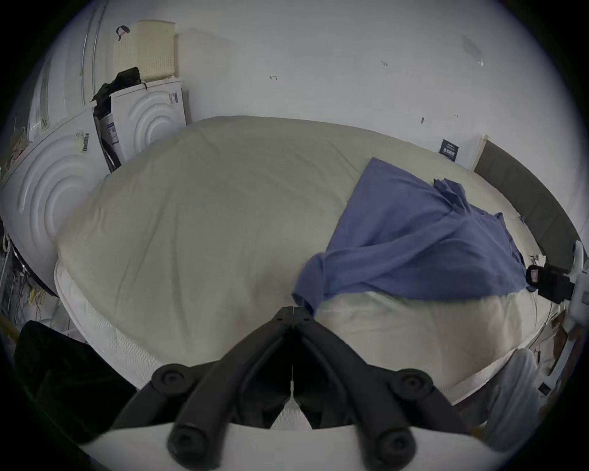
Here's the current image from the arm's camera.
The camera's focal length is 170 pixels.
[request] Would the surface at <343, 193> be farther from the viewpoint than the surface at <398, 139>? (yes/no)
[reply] No.
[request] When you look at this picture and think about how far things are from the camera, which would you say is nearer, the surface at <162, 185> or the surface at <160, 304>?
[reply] The surface at <160, 304>.
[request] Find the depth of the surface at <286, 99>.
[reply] 83.9 cm.
